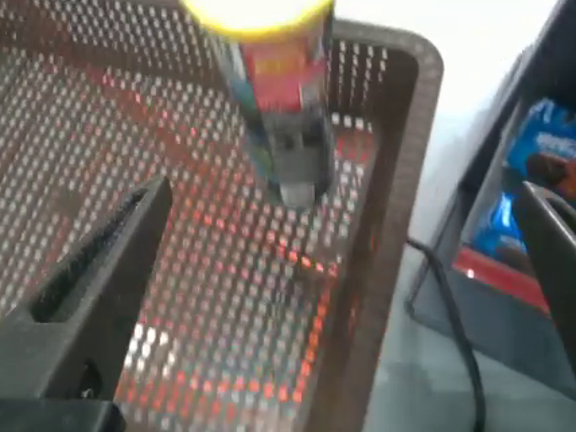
For this photo, is the chip can at [276, 98] or the point at [429, 237] closer to the camera? Answer: Pretty sure it's the chip can at [276, 98].
I want to know how far the point at [429, 237] is from the chip can at [276, 98]. Answer: Estimated: 99 cm.
Which of the point at [128, 22] and the point at [490, 405] is the camera farther from? Answer: It's the point at [490, 405].
I'd like the distance from the camera to the point at [319, 312]. Answer: Somewhere near 33 cm.
camera to the point at [260, 131] distance pls Answer: Maybe 25 cm.
The point at [334, 98]: more than 26 cm from the lens or not? True or false? Answer: true
If I'm looking through this camera, how far away is the point at [123, 146]? Answer: It's roughly 40 cm from the lens.
If I drew a straight line from the point at [490, 405] to the point at [260, 131], how long would it be? Answer: Roughly 96 cm.
